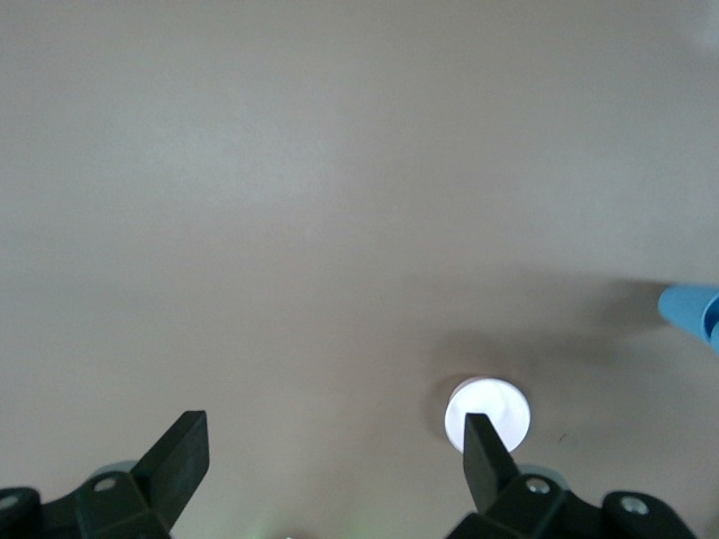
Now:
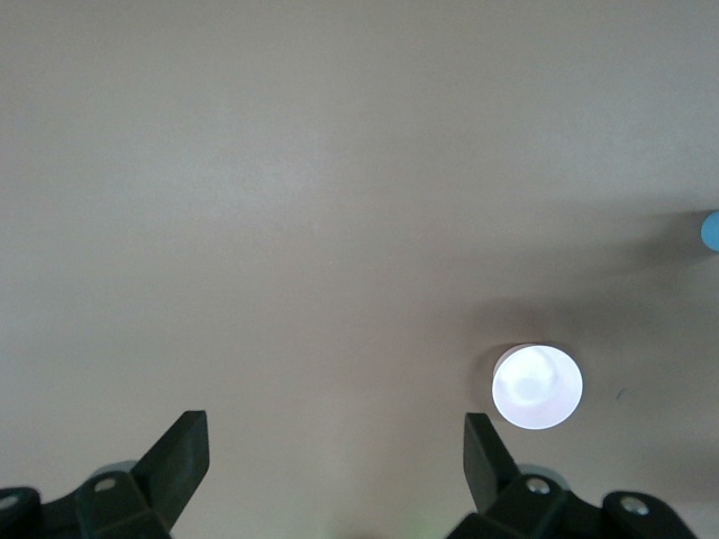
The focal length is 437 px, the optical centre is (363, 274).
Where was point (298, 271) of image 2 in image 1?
[284, 271]
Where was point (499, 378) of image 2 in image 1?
[454, 404]
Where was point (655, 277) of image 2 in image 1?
[611, 336]
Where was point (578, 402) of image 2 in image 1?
[522, 438]
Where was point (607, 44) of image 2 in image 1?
[605, 117]
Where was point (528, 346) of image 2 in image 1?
[486, 378]
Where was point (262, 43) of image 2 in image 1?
[290, 51]
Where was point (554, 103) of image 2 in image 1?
[549, 161]
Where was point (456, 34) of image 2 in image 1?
[472, 79]
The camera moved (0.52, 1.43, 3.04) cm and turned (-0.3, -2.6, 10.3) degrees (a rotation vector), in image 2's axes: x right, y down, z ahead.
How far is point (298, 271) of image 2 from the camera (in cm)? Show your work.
Match in image 1: (284, 271)
Lens distortion: small
With the camera's turn undone = (284, 271) rotated by (0.3, 2.6, -10.3) degrees = (305, 281)
Parallax in y = 281 - 271 = 10 px
Pixels from centre = 281 - 274 = 7 px
Depth = (focal length * move down - pixels from centre * move ahead) / parallax = (437 * 1.43 - 7 * 3.04) / 10 = (624.91 - 21.28) / 10 = 603.63 / 10 = 60.4 cm
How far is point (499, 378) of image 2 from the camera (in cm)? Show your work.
Match in image 1: (454, 404)
Lens distortion: small
With the camera's turn undone = (454, 404) rotated by (0.3, 2.6, -10.3) degrees = (497, 383)
Parallax in y = 383 - 378 = 5 px, too small to triangulate
Depth: about 61.2 cm
